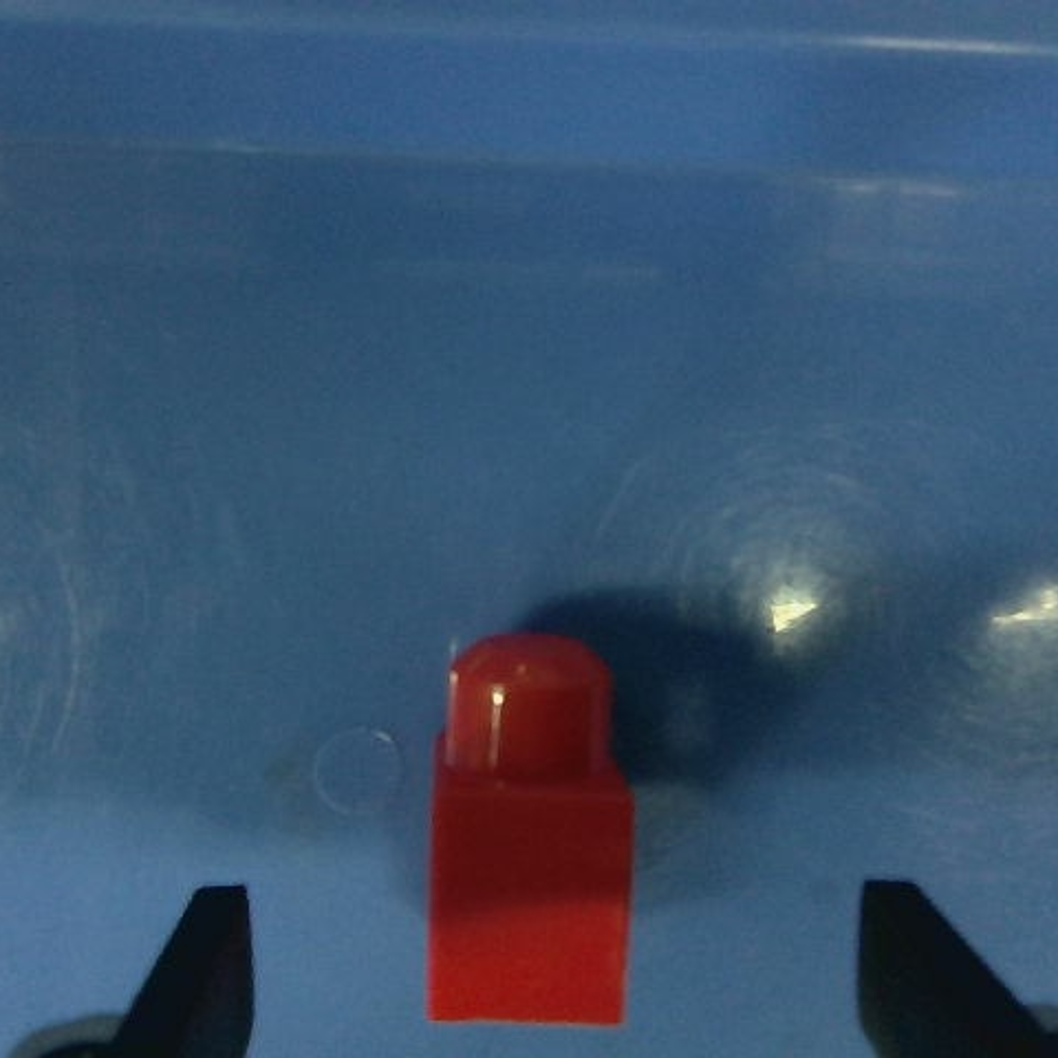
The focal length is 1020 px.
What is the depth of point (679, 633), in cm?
18.5
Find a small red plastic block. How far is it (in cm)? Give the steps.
Pixel: (532, 805)
Opposite edges: (432, 825), (630, 832)
Apparent size = √((630 - 432)² + (832 - 825)²) = 198 px
Real size ≈ 3.0 cm
Depth = focal length × real size / apparent size = 1020 × 3.0 / 198 = 15.5 cm
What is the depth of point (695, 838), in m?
0.189
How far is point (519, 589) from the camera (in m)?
0.183
